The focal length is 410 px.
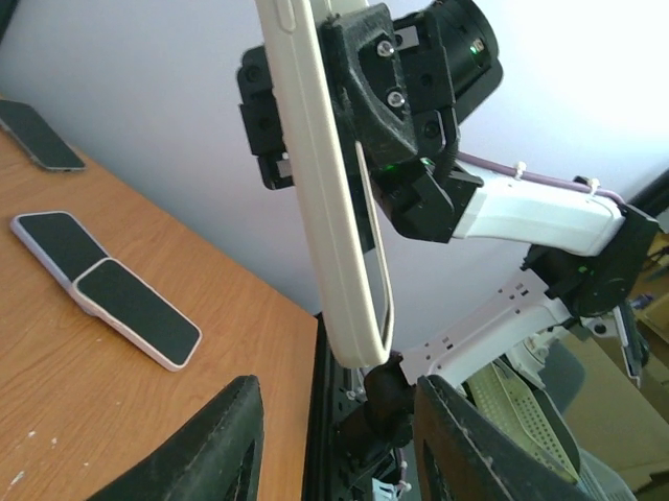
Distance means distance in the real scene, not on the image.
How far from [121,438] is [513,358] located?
1264 millimetres

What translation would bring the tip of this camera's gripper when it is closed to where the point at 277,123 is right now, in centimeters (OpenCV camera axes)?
(-2.7, -9.6, 9.9)

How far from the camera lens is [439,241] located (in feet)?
1.064

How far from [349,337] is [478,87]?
0.232 meters

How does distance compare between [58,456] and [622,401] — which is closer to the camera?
[58,456]

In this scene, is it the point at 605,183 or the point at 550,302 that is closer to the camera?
the point at 550,302

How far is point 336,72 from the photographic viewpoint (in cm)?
12.8

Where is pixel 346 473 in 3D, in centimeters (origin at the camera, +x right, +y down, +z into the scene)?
(1.9, 28.1, 51.4)

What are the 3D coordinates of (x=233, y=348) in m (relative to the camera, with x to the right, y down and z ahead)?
(-0.134, 0.133, 0.563)

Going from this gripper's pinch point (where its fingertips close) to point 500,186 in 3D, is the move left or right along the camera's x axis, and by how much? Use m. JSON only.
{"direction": "right", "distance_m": 0.136}

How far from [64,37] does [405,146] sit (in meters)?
0.709

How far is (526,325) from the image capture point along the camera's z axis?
17.80 inches

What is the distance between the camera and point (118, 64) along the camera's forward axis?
25.53 inches

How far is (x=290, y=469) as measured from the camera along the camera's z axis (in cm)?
47.8

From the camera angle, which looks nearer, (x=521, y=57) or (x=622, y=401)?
(x=521, y=57)

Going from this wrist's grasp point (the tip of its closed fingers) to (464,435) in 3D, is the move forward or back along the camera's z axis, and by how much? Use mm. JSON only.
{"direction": "back", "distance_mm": 30}

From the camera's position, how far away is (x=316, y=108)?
3.47 inches

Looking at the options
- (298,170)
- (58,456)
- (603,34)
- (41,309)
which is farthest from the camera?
(603,34)

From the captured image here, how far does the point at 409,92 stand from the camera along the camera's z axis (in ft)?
0.632

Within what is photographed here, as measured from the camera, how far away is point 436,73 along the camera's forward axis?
19.0 centimetres

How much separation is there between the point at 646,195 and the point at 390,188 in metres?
0.658

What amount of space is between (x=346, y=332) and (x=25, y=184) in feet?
1.941

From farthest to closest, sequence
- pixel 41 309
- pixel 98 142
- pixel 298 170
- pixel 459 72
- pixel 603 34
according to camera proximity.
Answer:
pixel 98 142 > pixel 603 34 > pixel 41 309 > pixel 459 72 > pixel 298 170

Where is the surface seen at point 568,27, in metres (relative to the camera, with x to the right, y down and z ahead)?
(0.354, -0.335, 0.605)

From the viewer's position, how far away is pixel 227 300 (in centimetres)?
63.3

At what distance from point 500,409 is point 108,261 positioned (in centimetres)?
83.7

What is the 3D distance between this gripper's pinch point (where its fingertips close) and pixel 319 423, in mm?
508
